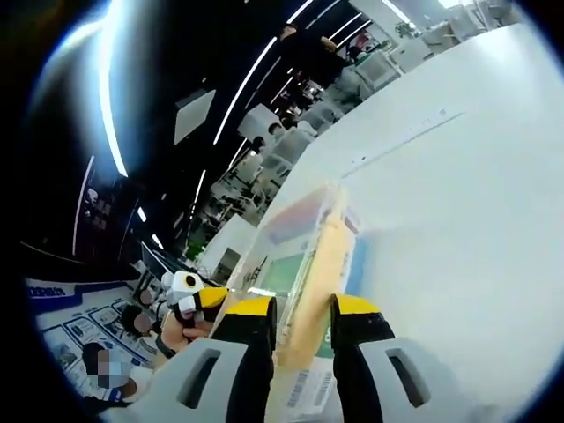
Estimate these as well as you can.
In this photo, does the white table at (x=459, y=221) lie less than 0.3 m from the point the shot was taken from? Return JSON. -> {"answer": true}
Next, the distance between the spot at (x=307, y=280) and the white table at (x=459, y=221). Answer in m. Return JSON. -> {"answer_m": 0.157}
If you measured from the camera, would the spot at (x=284, y=335) or the spot at (x=362, y=194) be closer? Return JSON. -> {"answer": "spot at (x=284, y=335)"}
Guess how far the spot at (x=189, y=288) is from the lens. Answer in m. Return JSON. -> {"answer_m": 0.263}
Between the spot at (x=440, y=196) and the spot at (x=307, y=280), which is nearer the lens? Return JSON. -> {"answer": "spot at (x=307, y=280)"}
Could you check if the spot at (x=411, y=139) is closer to the camera than 0.63 m? Return JSON. -> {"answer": true}
